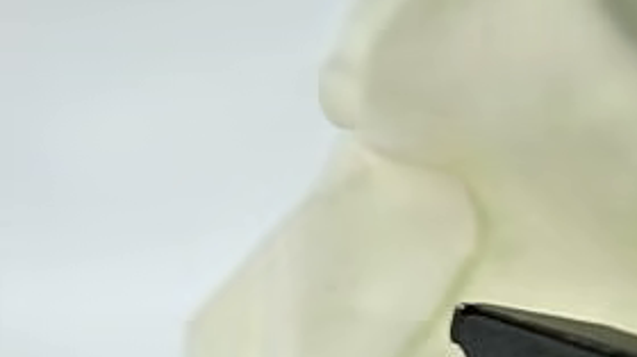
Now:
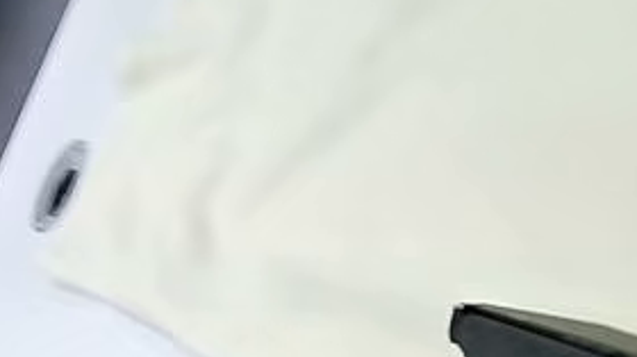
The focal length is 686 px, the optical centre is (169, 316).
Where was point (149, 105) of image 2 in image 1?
[18, 233]
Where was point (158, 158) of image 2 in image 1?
[39, 279]
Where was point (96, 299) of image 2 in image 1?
out of view
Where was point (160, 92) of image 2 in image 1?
[28, 220]
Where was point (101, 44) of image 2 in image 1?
out of view
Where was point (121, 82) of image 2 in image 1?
out of view
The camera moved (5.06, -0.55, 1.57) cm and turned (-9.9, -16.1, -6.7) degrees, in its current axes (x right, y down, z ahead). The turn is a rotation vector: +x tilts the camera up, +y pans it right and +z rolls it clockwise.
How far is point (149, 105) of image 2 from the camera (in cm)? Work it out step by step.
Same point in image 1: (18, 233)
Lens distortion: small
With the camera's turn undone = (18, 233) rotated by (9.9, 16.1, 6.7) degrees = (229, 105)
Disparity in x = 229 - 149 = 80 px
Pixels from centre = 229 - 169 = 60 px
Depth = (focal length * move right - pixels from centre * move ahead) / disparity = (686 * 5.06 - 60 * 1.57) / 80 = (3471.16 - 94.2) / 80 = 3376.96 / 80 = 42.2 cm
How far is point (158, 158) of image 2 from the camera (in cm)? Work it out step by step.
Same point in image 1: (39, 279)
Lens distortion: small
With the camera's turn undone = (39, 279) rotated by (9.9, 16.1, 6.7) degrees = (245, 155)
Disparity in x = 245 - 158 = 87 px
Pixels from centre = 245 - 169 = 76 px
Depth = (focal length * move right - pixels from centre * move ahead) / disparity = (686 * 5.06 - 76 * 1.57) / 87 = (3471.16 - 119.32) / 87 = 3351.84 / 87 = 38.5 cm
